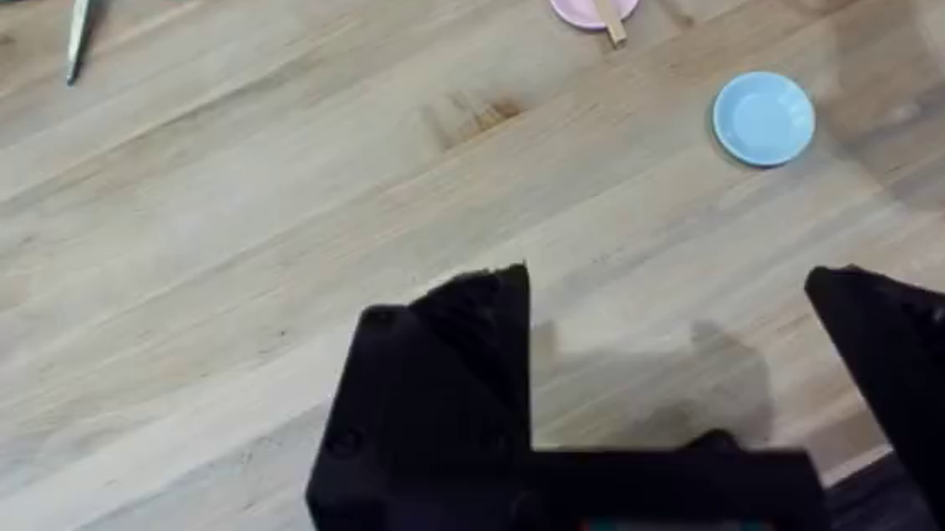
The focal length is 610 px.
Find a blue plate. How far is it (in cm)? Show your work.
Position in the image: (764, 111)
Opposite edges: (728, 83), (798, 153)
Span in pixels = √((798 − 728)² + (153 − 83)²) = 99 px
Actual span ≈ 7.8 cm
Depth = focal length × actual span ÷ span in pixels = 610 × 7.8 ÷ 99 = 48.1 cm
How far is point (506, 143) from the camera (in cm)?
50.1
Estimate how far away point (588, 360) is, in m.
0.461
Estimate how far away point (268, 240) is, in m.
0.493
